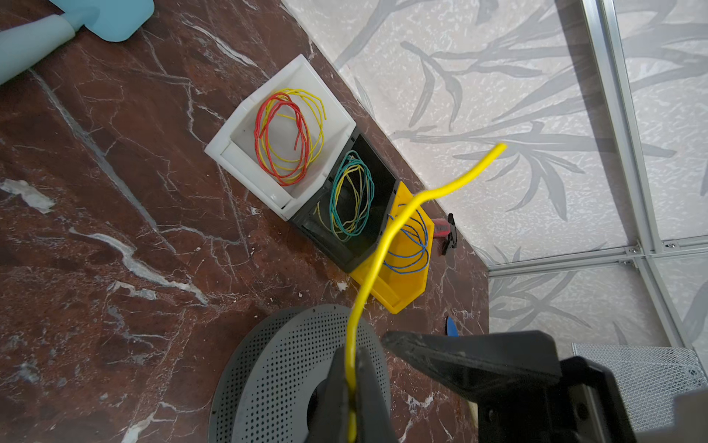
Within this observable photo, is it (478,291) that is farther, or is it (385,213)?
(478,291)

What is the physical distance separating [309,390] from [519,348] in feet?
0.69

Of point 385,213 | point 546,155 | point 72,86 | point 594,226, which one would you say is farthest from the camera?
point 594,226

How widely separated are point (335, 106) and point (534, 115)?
0.43 metres

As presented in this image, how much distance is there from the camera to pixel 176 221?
0.874ft

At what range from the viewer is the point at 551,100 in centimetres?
49.1

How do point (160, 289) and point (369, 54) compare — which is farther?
point (369, 54)

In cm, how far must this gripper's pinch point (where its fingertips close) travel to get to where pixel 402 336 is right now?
4.4

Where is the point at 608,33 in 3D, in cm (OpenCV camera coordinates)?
(38.7, -26.4, 37.4)

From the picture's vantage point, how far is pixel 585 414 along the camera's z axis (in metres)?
0.11

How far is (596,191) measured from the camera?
597mm

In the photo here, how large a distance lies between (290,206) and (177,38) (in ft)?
0.80

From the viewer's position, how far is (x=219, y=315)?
0.896 ft

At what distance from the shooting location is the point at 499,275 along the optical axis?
2.913 ft

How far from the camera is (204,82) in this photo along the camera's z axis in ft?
1.07

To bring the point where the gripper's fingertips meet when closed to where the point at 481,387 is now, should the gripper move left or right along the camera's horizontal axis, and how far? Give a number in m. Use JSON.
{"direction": "right", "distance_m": 0.074}

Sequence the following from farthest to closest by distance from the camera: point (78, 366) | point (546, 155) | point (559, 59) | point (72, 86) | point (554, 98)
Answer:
point (546, 155) → point (554, 98) → point (559, 59) → point (72, 86) → point (78, 366)

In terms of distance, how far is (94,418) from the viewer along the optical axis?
0.20 m

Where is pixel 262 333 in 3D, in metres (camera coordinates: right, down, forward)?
(-0.108, 0.126, 0.297)

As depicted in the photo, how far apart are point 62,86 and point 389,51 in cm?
49.3

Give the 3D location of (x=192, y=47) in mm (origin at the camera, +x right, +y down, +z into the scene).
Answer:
(-210, -211, 324)

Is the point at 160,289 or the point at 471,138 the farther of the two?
the point at 471,138

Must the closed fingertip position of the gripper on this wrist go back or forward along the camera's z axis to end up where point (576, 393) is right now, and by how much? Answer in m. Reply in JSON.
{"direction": "forward", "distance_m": 0.024}

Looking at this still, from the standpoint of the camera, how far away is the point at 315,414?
65mm

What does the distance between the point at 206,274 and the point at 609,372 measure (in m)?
0.32

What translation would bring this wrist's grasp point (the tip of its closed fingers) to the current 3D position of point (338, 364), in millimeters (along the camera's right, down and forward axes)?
(-4, -6, -12)

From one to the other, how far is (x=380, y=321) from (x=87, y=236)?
15.43 inches
